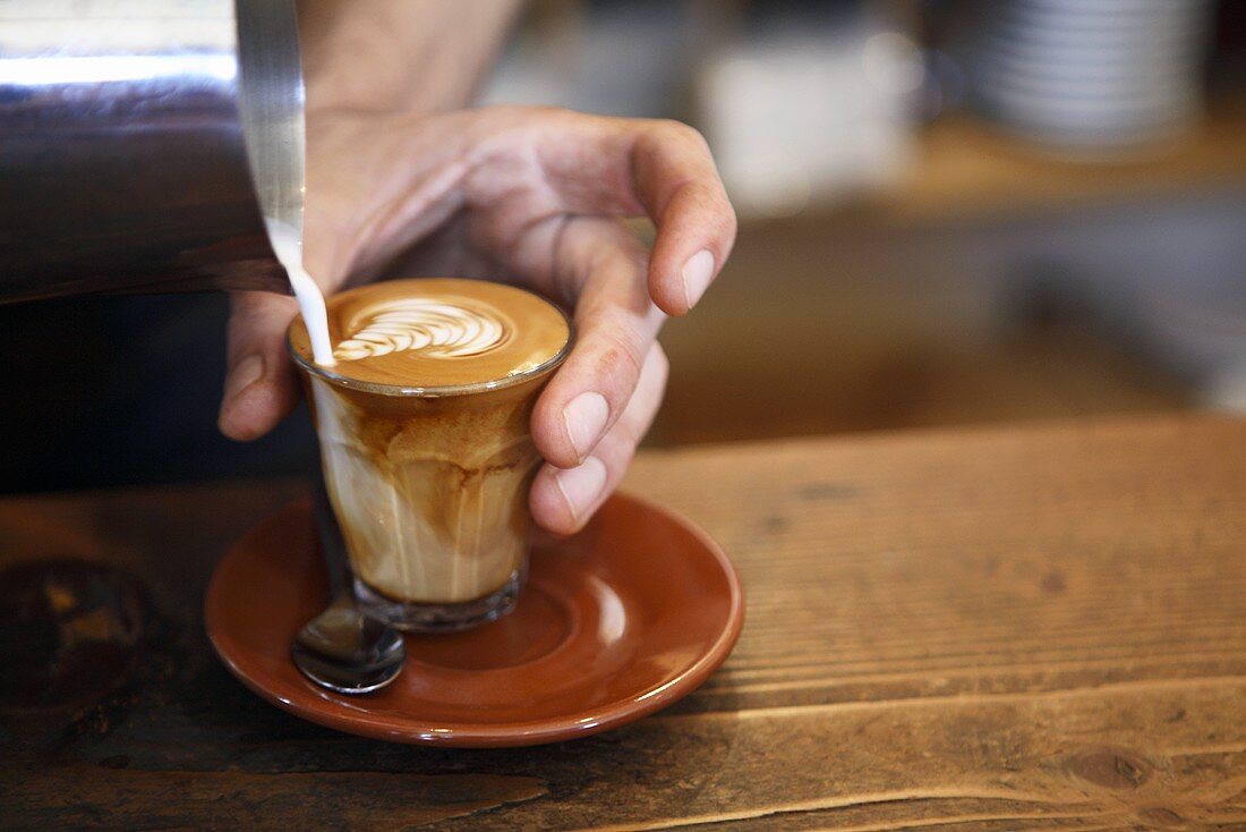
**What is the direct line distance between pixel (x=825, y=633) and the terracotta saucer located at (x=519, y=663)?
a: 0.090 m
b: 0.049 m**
a

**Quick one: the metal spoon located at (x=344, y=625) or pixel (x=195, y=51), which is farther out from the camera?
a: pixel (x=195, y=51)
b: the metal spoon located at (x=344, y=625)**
b

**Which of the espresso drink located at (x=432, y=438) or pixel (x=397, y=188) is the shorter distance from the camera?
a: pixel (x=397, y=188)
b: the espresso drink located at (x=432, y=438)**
b

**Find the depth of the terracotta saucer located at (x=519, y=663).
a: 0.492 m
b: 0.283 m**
a

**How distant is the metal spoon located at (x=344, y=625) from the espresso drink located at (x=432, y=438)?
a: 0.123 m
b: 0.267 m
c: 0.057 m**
c

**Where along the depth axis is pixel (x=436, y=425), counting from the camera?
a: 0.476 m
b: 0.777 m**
a

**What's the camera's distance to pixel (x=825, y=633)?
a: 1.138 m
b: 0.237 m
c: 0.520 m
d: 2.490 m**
c

